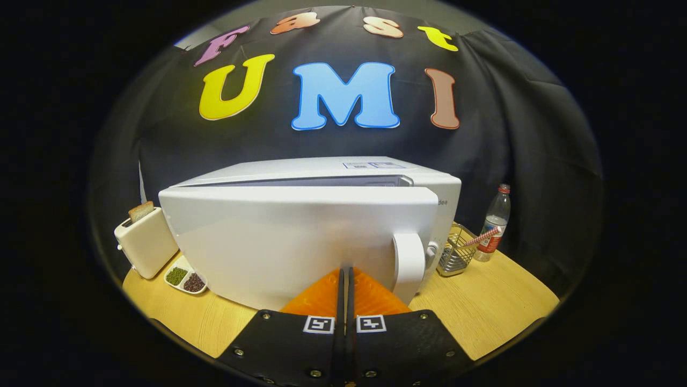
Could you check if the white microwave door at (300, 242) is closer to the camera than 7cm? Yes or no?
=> no
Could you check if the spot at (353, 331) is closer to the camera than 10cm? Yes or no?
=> yes
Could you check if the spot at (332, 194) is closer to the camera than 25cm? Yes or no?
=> yes
